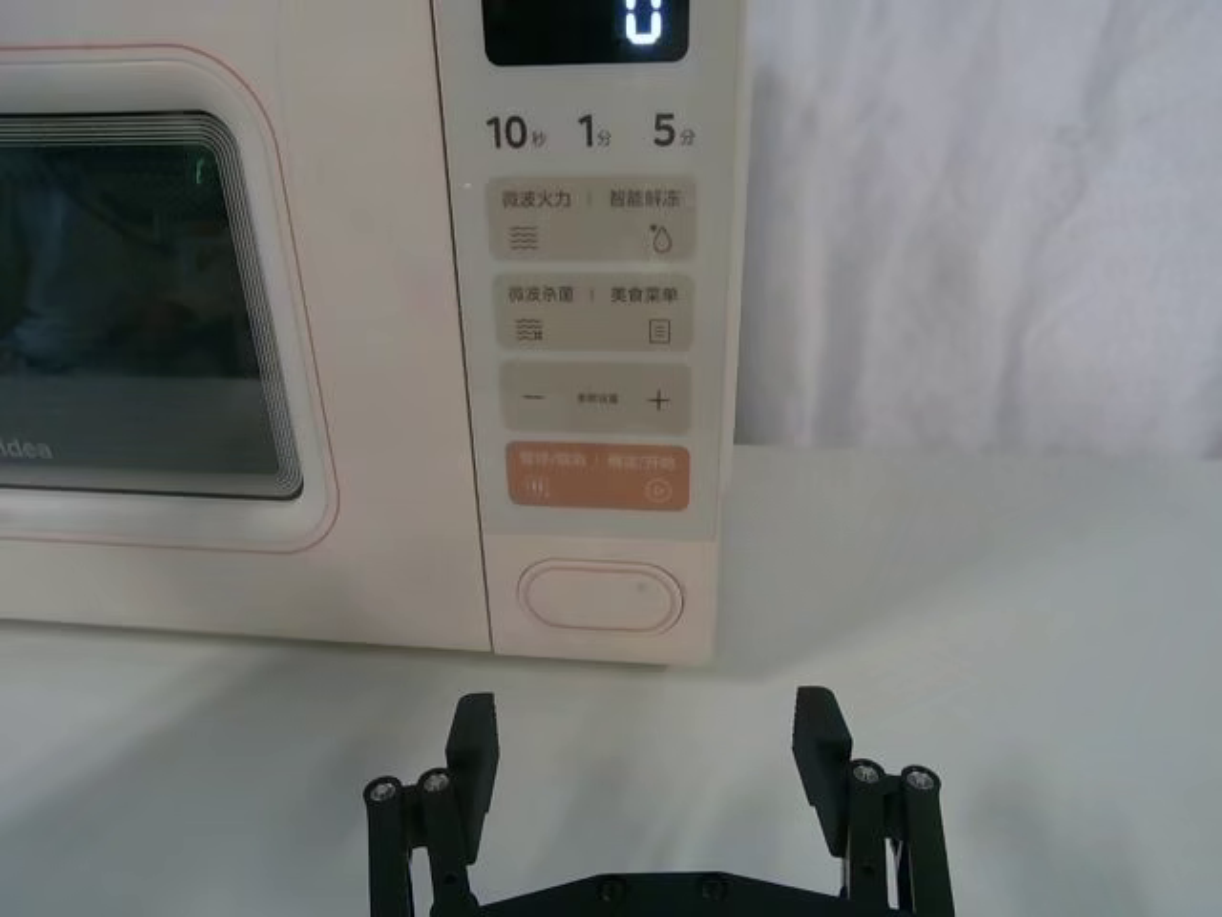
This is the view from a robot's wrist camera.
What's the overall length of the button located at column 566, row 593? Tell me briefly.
My estimate is 5.6 cm.
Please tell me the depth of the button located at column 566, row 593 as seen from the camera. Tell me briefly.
That's 26.1 cm.
